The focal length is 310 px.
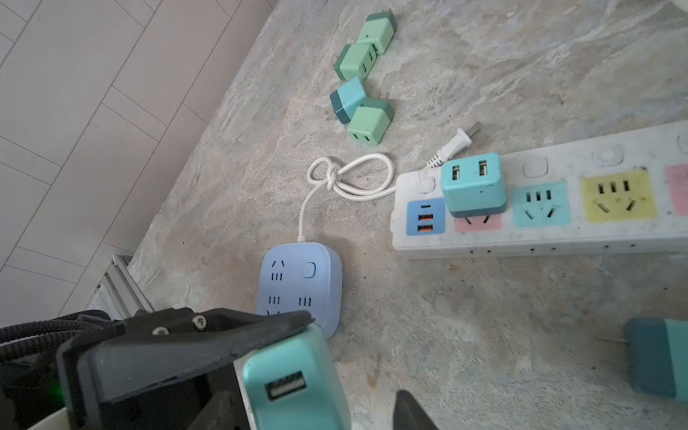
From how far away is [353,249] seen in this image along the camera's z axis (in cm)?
35.9

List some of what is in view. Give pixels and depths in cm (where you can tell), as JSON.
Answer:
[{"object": "small blue power strip", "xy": [299, 279], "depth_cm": 33.0}, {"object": "knotted white cord", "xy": [331, 178]}, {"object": "teal plug", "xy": [299, 403], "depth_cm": 9.7}]

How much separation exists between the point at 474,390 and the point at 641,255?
151 millimetres

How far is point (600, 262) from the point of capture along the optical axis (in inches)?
10.12

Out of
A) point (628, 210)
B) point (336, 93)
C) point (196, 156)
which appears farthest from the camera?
point (196, 156)

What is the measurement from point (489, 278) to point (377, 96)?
0.272 meters

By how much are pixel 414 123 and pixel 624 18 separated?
0.646 ft

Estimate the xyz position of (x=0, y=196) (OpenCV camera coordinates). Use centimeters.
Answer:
(-60.1, -3.2, 46.9)

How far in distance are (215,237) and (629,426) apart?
1.621 ft

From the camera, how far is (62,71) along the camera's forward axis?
0.496m

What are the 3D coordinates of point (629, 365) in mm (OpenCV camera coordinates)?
(183, 92, 219)

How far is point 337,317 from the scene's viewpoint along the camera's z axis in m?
0.321

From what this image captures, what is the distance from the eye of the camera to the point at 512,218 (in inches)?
10.55

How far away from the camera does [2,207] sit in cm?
47.4

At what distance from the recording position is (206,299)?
1.447ft

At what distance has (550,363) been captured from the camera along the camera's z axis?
244 mm

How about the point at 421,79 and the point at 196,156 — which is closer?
the point at 421,79
